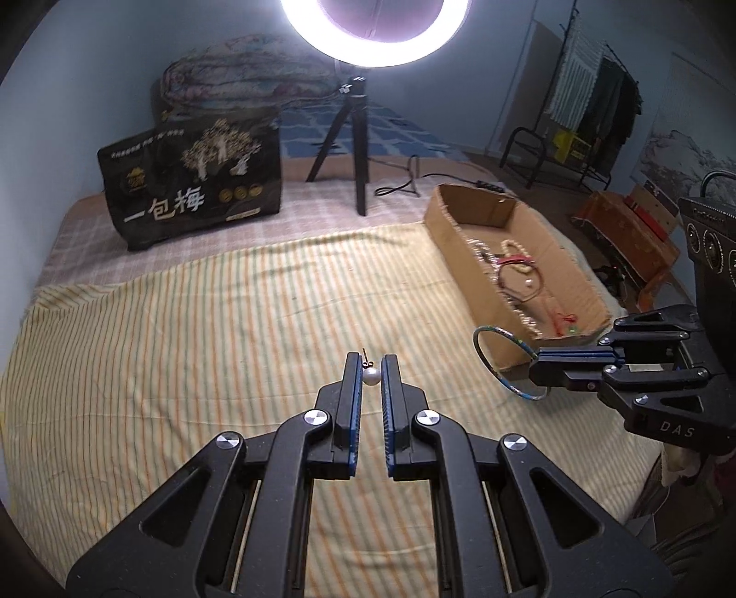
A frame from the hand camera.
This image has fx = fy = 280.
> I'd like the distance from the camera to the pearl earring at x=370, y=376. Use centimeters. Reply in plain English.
The pearl earring at x=370, y=376 is at a depth of 11.8 cm.
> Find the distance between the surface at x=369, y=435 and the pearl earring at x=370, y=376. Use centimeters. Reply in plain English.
From the surface at x=369, y=435 to the pearl earring at x=370, y=376 it is 11.1 cm.
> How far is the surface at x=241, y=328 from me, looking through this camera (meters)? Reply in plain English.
The surface at x=241, y=328 lies at roughly 0.243 m from the camera.
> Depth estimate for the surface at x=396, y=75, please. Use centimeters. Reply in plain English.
Measured from the camera, the surface at x=396, y=75 is 138.3 cm away.
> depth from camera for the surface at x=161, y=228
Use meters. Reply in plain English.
Looking through the camera, the surface at x=161, y=228 is about 0.285 m away.
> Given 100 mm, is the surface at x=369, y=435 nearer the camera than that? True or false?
false
